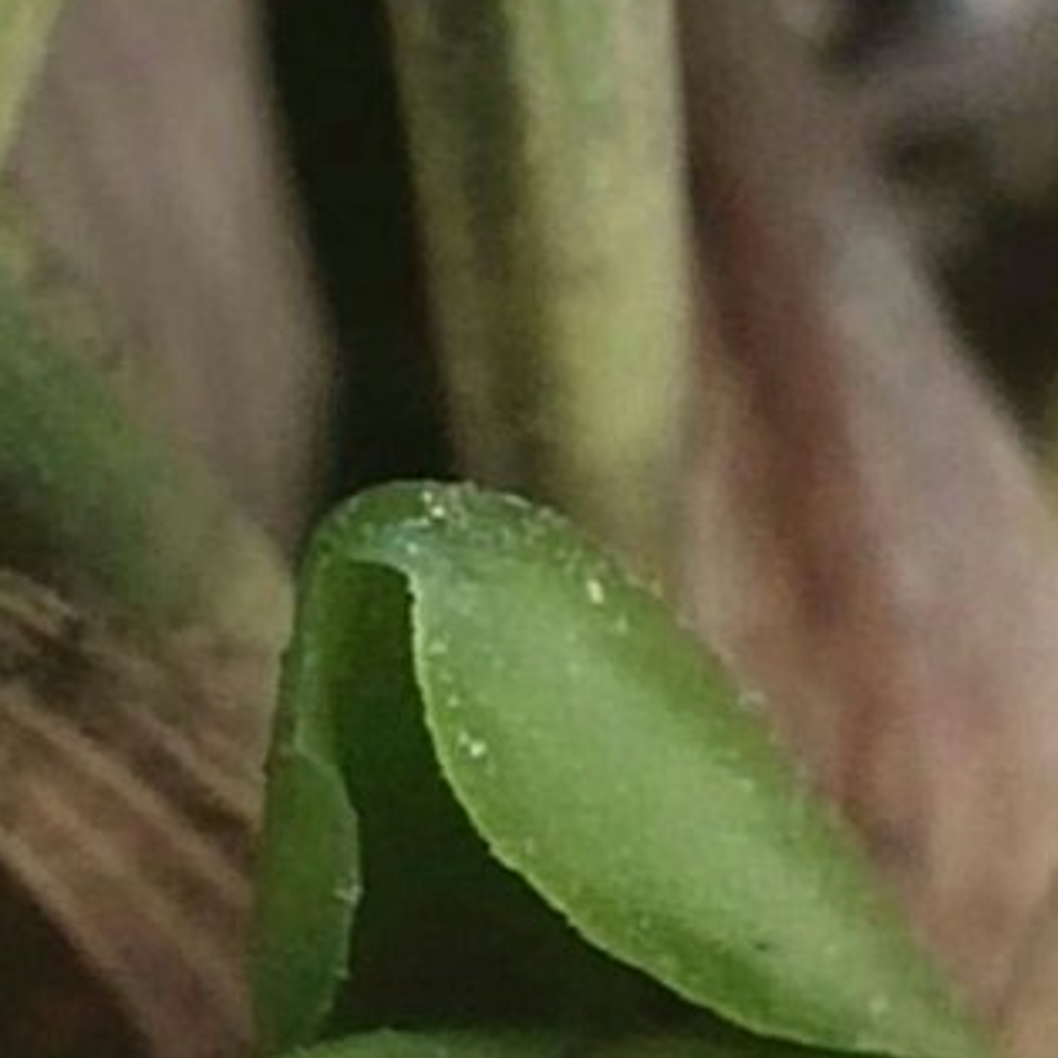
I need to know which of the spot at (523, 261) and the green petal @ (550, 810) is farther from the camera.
spot at (523, 261)
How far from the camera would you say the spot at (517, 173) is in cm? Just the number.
14.0
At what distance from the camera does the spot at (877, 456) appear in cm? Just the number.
16.4
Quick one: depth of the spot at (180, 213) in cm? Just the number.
16.7
